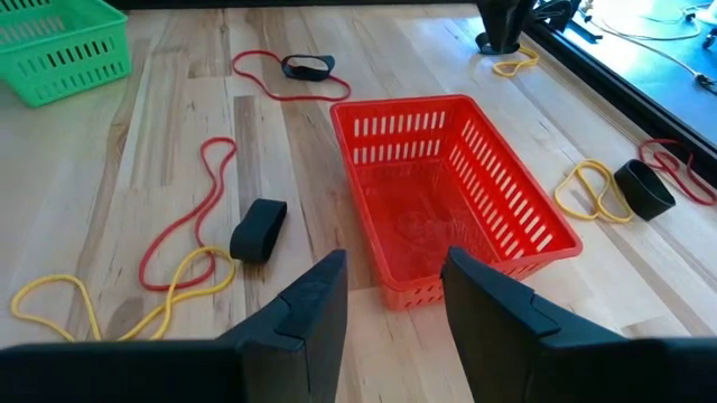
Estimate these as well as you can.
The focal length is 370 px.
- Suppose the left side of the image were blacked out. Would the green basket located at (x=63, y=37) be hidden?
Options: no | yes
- yes
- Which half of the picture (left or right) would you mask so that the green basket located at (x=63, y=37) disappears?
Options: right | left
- left
